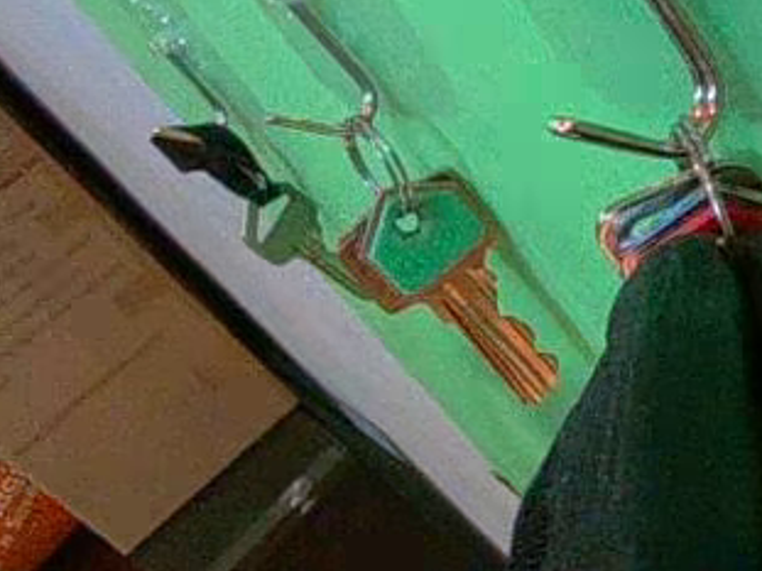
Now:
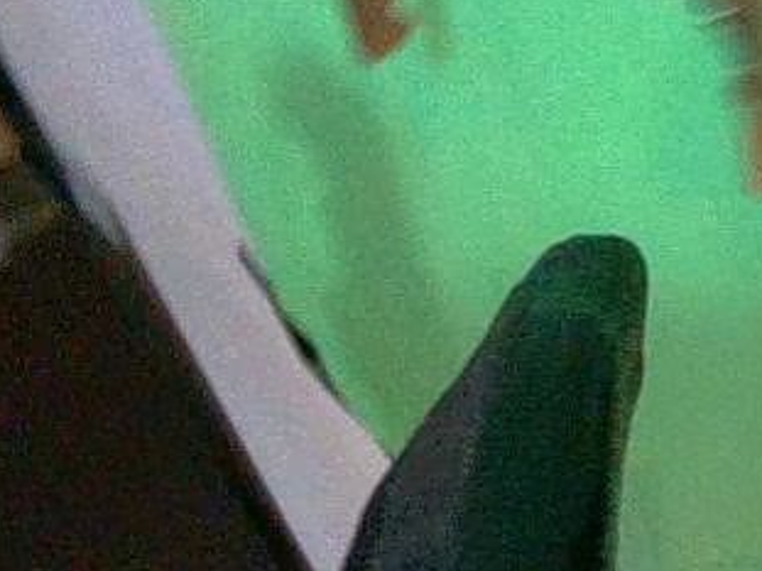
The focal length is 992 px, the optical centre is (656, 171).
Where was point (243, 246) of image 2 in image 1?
[502, 472]
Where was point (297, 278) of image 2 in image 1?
hidden
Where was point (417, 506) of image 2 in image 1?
on the gripper
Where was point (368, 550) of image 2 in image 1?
on the gripper
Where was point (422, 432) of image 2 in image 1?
on the gripper
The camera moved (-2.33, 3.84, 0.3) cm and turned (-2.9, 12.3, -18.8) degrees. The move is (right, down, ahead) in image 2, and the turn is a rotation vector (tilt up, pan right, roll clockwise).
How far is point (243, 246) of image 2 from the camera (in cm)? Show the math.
In image 1: (502, 472)
Lens distortion: small
Without the rotation = (502, 472) rotated by (2.9, -12.3, 18.8) degrees = (192, 332)
Shift in y = 332 - 246 = 86 px
Pixels from centre = 332 - 171 = 161 px
Depth = (focal length * move down - pixels from centre * move ahead) / shift = (992 * 3.84 - 161 * 0.3) / 86 = (3809.28 - 48.3) / 86 = 3760.98 / 86 = 43.7 cm
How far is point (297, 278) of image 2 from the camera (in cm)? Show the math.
In image 1: hidden, so can't triangulate
Depth ~ 36.5 cm
